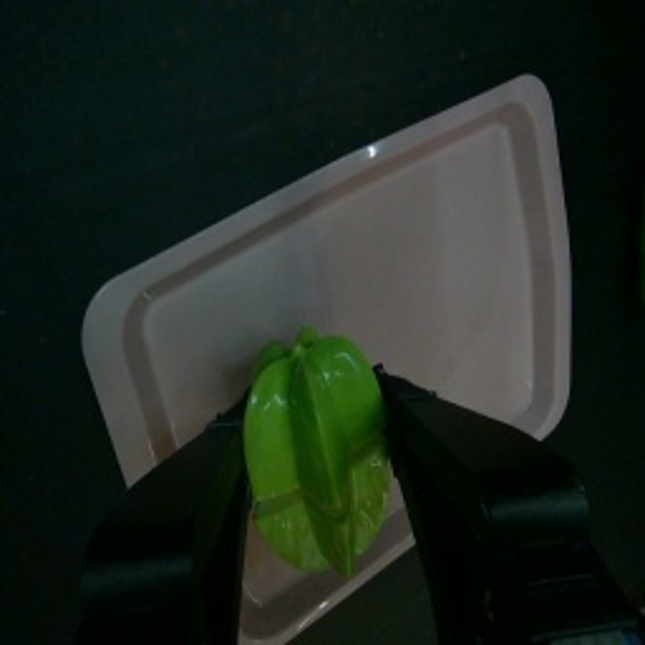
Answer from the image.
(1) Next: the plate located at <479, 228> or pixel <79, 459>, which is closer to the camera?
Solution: pixel <79, 459>
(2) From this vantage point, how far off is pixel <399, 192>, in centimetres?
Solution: ~17.4 centimetres
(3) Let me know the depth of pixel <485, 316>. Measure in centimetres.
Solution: ~20.3 centimetres
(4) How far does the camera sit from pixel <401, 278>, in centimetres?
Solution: ~18.2 centimetres
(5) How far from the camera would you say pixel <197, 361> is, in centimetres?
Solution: ~15.9 centimetres
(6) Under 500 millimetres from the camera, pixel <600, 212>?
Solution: yes
